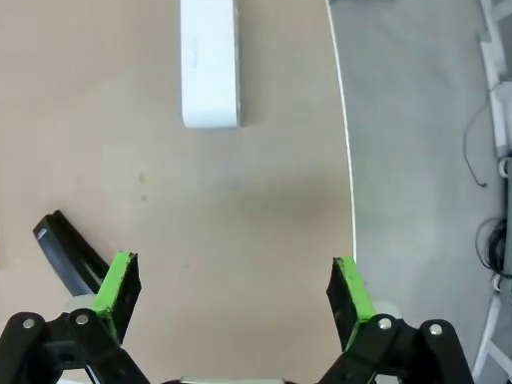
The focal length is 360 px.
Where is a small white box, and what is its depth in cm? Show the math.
Location: (210, 55)
Opposite edges: (181, 55), (238, 54)
Span in pixels = √((238 − 181)² + (55 − 54)²) = 57 px
Real span ≈ 5.0 cm
Depth = focal length × real span / span in pixels = 360 × 5.0 / 57 = 31.6 cm
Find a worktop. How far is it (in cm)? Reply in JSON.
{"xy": [272, 186], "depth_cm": 37.0}
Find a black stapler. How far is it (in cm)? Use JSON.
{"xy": [68, 254], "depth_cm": 36.0}
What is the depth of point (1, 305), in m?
0.42
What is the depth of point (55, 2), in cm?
39.6
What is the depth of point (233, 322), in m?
0.38
